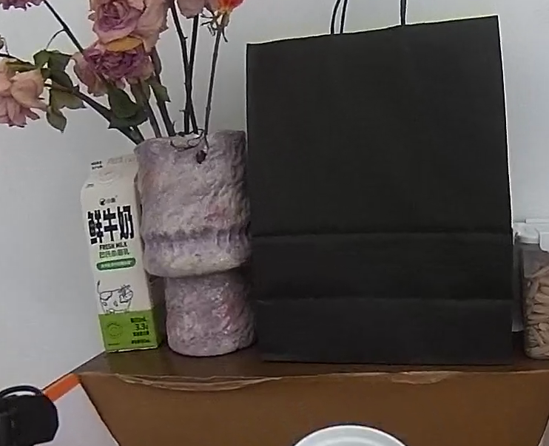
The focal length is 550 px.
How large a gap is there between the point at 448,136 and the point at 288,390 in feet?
0.918

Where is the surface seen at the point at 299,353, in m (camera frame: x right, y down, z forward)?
(0.025, 0.132, 0.549)

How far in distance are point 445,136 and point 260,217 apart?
0.196m

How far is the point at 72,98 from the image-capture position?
1.865ft

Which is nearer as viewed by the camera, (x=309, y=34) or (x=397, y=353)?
(x=397, y=353)

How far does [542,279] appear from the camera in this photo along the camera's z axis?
0.462 metres

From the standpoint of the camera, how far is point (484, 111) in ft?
1.501

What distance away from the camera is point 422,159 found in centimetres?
49.0

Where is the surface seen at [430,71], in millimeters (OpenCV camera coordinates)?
(138, -144, 482)

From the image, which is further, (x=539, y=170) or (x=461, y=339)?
(x=539, y=170)

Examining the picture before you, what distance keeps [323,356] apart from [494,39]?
34.8 cm

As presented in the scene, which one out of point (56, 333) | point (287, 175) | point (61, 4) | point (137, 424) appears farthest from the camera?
point (56, 333)

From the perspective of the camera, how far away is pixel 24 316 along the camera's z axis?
0.844 m

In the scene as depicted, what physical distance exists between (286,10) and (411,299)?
14.62 inches

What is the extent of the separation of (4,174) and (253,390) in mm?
682

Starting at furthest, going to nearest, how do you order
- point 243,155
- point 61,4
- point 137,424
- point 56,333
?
1. point 56,333
2. point 61,4
3. point 243,155
4. point 137,424

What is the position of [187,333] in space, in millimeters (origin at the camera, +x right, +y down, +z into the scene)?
(-99, 121, 606)

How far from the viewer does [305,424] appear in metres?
0.325

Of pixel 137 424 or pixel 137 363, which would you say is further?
pixel 137 363

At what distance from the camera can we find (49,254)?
80.6 centimetres

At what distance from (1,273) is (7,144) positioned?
0.701 feet

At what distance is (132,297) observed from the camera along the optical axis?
2.108 ft

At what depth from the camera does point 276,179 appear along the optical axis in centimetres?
54.6
